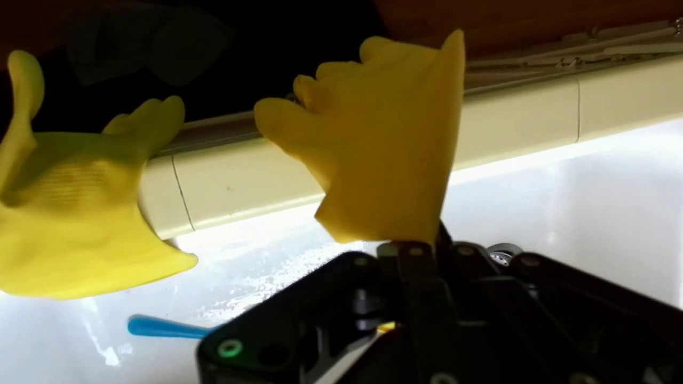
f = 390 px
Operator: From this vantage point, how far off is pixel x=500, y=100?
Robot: Approx. 0.296 m
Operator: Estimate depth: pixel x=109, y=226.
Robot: Approx. 0.251 m
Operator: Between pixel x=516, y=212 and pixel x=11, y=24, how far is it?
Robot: Approx. 1.193 m
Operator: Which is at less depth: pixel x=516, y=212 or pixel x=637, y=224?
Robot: Pixel x=637, y=224
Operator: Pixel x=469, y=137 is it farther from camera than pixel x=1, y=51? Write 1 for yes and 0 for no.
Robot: 0
